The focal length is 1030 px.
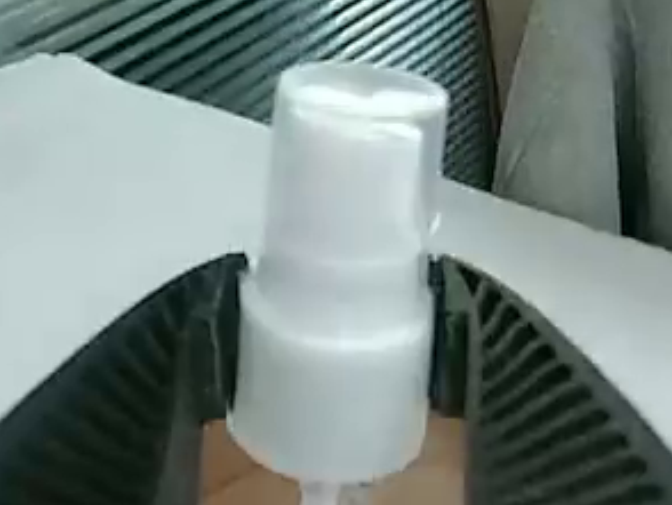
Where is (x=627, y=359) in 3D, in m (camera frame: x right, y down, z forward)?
(0.132, 0.048, 0.471)

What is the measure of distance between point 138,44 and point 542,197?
1.606 feet

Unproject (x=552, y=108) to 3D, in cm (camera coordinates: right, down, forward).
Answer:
(11.2, -7.5, 52.9)

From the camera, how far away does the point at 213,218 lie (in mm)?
588

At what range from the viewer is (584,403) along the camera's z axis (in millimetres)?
106

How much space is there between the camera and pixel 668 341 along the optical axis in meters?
0.477

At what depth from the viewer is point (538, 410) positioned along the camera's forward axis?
0.105 meters

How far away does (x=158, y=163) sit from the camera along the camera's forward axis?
2.093 ft

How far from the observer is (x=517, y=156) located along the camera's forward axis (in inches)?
22.54

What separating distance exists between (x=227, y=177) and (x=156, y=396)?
0.520m

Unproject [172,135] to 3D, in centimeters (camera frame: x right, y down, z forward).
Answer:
(-10.5, -7.5, 66.2)

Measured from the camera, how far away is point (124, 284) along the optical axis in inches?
21.58

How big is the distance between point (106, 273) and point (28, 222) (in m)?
0.075

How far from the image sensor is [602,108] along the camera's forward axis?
0.507m

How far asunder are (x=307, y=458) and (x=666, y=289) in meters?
0.405

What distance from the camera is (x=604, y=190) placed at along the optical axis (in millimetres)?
533
